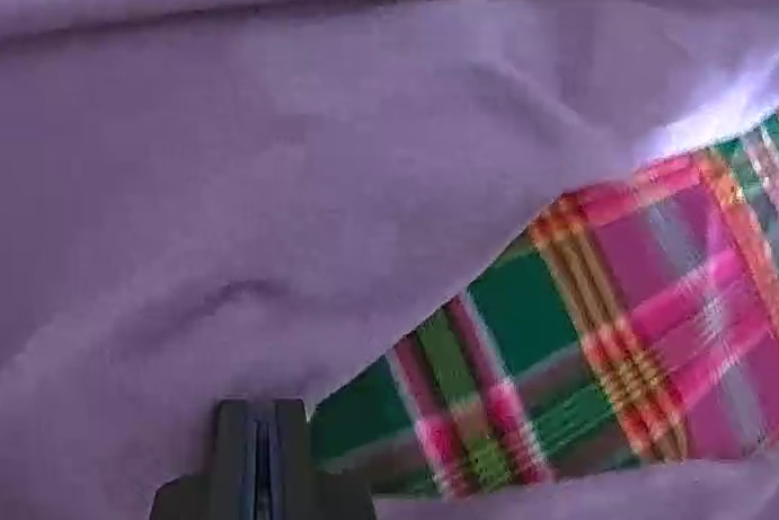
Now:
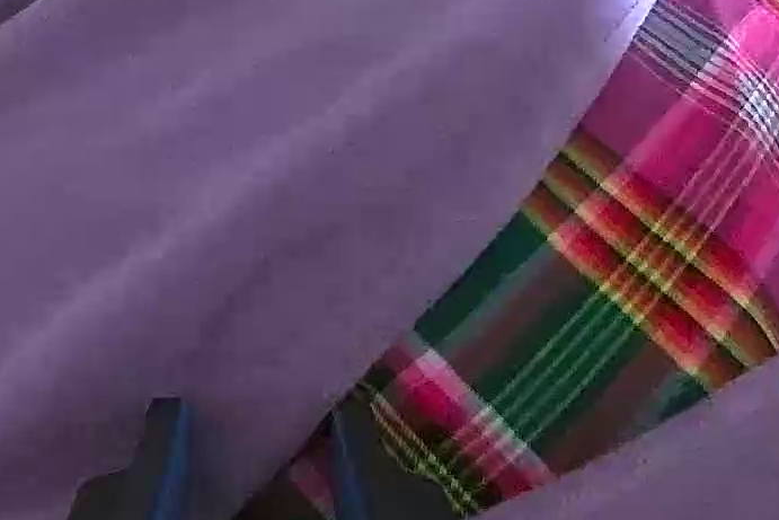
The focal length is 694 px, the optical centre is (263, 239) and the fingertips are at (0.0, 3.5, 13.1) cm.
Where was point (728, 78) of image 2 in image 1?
[700, 288]
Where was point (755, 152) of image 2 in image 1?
[701, 340]
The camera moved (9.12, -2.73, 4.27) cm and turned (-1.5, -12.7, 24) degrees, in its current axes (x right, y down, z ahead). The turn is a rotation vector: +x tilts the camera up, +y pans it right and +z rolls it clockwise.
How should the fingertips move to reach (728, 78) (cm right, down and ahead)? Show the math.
Same point in image 1: (700, 288)
Lens distortion: too large to triangulate
Depth ≈ 15.8 cm
Right of the camera ≈ 13.0 cm
Down from the camera ≈ -4.5 cm
Offset = (right, down, depth) − fingertips = (13.0, -4.5, 15.8) − (0.0, 3.5, 13.1) = (13.0, -8.0, 2.7) cm
Is that point where the fingertips would close? no
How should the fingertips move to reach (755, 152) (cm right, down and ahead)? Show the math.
Same point in image 1: (701, 340)
Lens distortion: too large to triangulate
Depth ≈ 14.7 cm
Right of the camera ≈ 12.9 cm
Down from the camera ≈ -2.3 cm
Offset = (right, down, depth) − fingertips = (12.9, -2.3, 14.7) − (0.0, 3.5, 13.1) = (12.9, -5.8, 1.6) cm
Is that point where the fingertips would close? no
